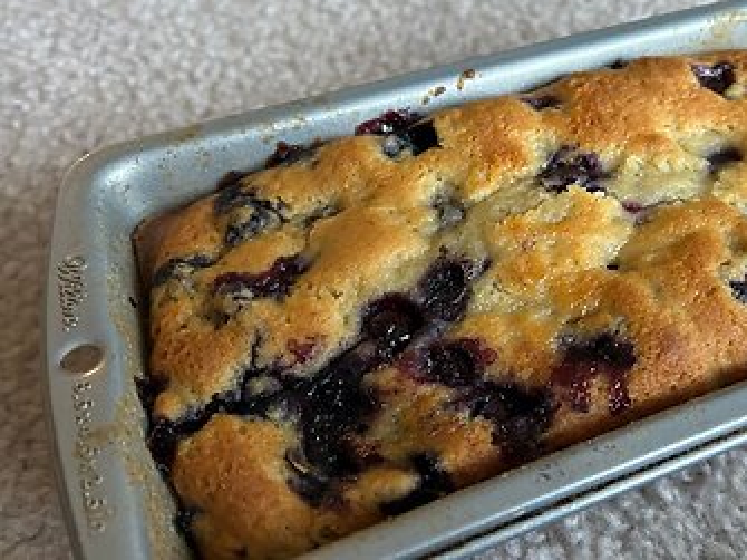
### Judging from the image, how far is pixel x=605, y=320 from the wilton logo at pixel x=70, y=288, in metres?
0.155 m.

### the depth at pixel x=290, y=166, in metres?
0.596 m.

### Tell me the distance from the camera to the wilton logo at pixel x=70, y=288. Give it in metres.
0.546 m.

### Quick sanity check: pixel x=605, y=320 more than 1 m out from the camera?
No.

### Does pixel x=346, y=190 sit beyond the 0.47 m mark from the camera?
Yes.

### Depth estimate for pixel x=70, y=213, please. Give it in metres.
0.569 m.

